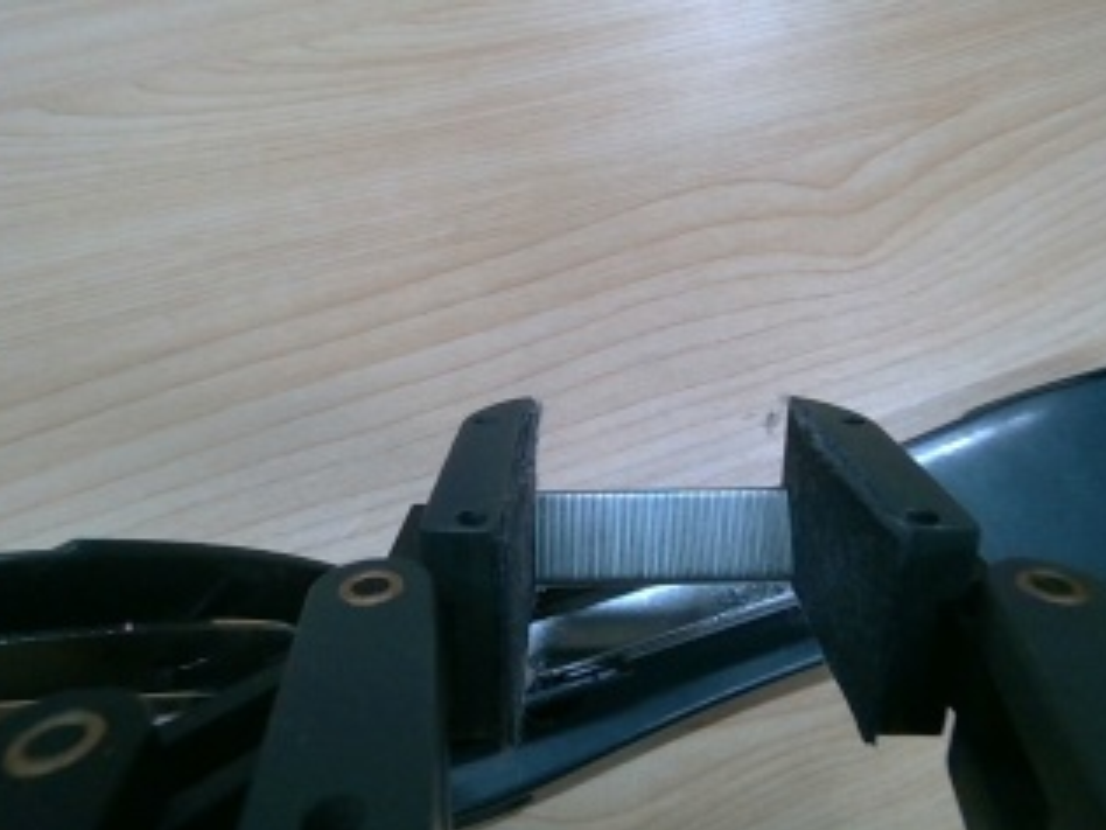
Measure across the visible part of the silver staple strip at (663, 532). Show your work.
True size ≈ 1.1 cm
Edges: (663, 492), (663, 579)
Apparent size = 579 - 492 = 87 px
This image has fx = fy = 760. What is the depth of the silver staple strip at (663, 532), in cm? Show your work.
Distance from the camera = focal length · true size / apparent size = 760 · 1.1 / 87 = 9.6 cm
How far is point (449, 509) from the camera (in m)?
0.076
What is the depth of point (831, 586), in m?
0.088
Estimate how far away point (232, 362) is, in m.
0.202
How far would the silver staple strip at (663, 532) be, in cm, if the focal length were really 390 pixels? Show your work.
Distance from the camera = focal length · true size / apparent size = 390 · 1.1 / 87 = 4.9 cm
